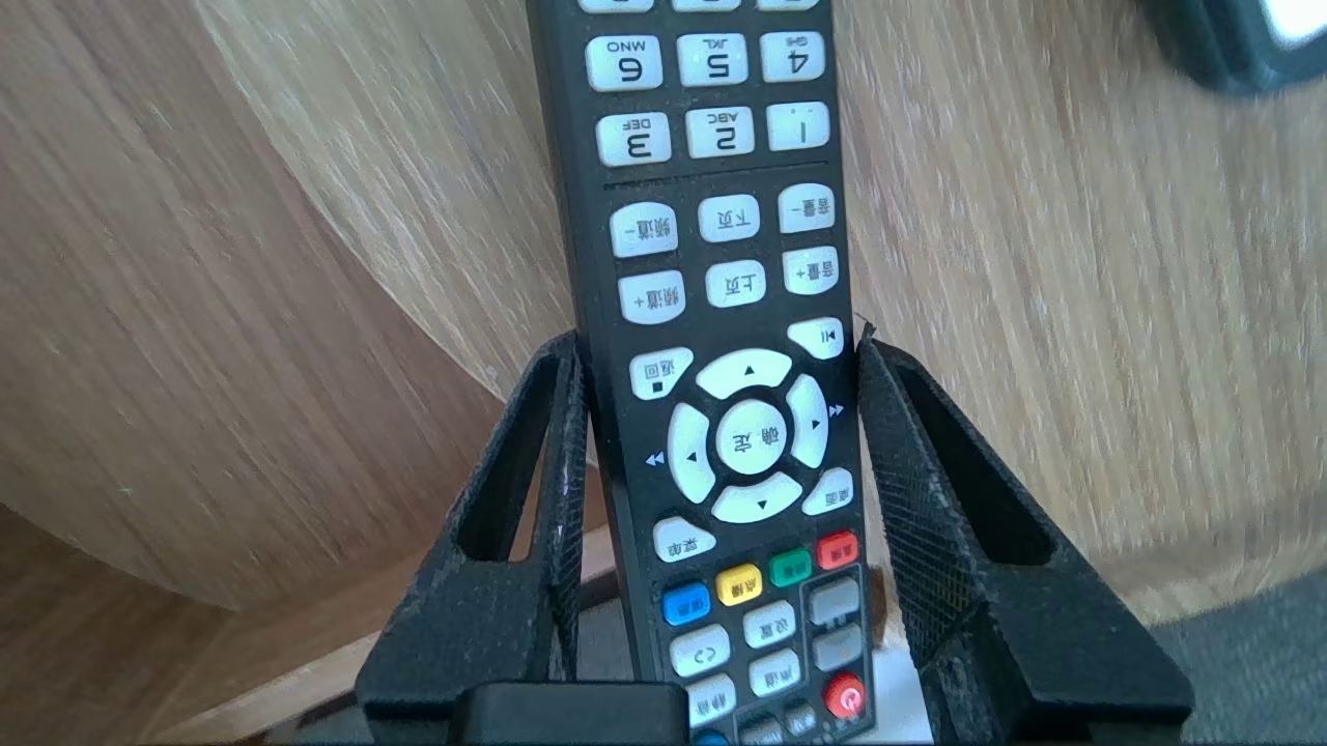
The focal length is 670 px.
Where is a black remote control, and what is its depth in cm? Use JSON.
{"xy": [688, 89], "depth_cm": 10.1}
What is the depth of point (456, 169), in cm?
12.8
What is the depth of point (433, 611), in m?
0.070
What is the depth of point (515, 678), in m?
0.064
